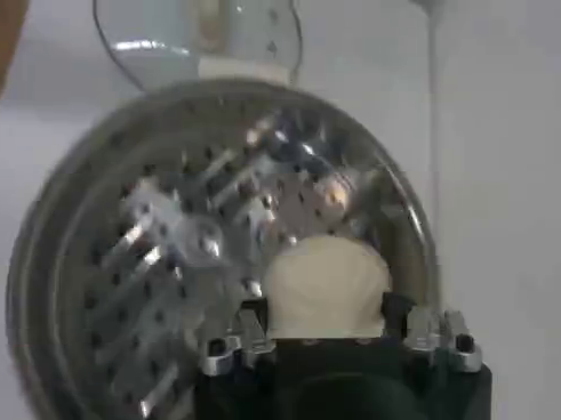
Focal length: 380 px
Tell me the distance between the camera and pixel (128, 198). -> Around 315 millimetres.
distance from camera to pixel (408, 175)? -> Around 553 millimetres.
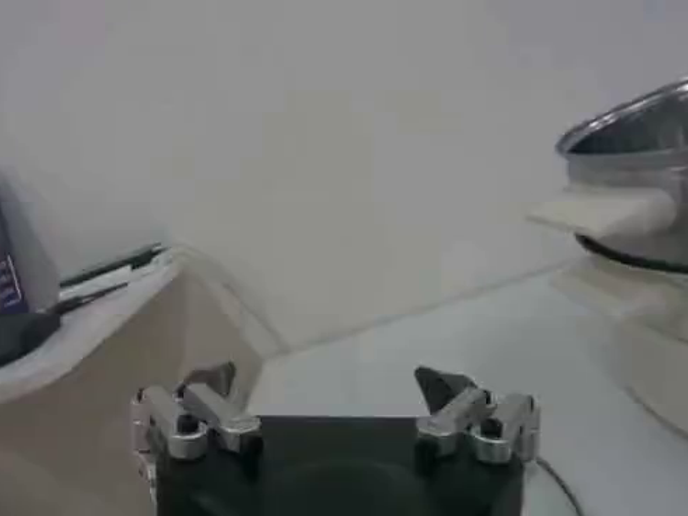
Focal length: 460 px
Tell me the distance between the camera and pixel (607, 376). -> Around 423 millimetres.
distance from camera to pixel (649, 248)? -> Around 289 millimetres.
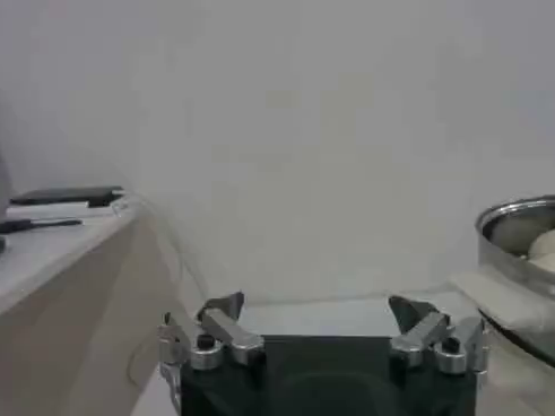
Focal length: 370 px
Tell me the distance between the camera and pixel (402, 235). -> Around 623 millimetres.
distance from camera to pixel (171, 224)? -> Around 660 millimetres.
